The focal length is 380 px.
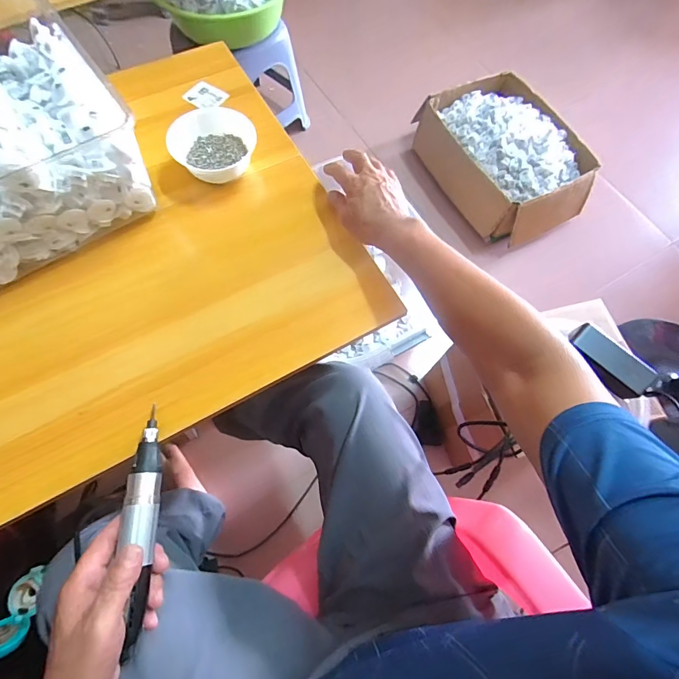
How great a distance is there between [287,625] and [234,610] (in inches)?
2.82

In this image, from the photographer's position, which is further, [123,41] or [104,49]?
[123,41]

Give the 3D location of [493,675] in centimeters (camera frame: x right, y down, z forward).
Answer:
(9.0, 19.6, 22.3)

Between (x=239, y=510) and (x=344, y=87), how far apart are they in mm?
2025

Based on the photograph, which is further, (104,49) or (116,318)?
(104,49)

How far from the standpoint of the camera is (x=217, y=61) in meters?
0.629

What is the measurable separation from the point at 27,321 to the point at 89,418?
18.4cm

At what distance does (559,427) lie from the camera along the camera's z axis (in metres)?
0.262

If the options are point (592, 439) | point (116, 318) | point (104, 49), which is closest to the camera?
point (592, 439)

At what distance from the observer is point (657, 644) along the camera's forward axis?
16.7cm

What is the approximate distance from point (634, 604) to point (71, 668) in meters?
0.382

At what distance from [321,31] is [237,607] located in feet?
7.187

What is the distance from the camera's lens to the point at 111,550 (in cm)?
35.5

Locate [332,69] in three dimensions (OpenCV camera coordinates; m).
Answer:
(-0.035, -1.343, 1.899)

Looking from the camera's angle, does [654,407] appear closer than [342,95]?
Yes

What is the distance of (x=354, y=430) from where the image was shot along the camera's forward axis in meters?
0.447

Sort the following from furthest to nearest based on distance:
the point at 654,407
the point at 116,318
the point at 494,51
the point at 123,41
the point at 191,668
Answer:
the point at 494,51 > the point at 123,41 > the point at 654,407 > the point at 116,318 > the point at 191,668

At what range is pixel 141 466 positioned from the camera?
389 mm

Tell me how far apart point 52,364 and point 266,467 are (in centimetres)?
51.7

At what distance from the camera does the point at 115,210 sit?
18.54 inches

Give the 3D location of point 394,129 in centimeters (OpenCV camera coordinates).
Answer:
(30.4, -115.5, 209.2)

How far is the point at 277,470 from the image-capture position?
884 mm

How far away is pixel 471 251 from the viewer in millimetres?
1079
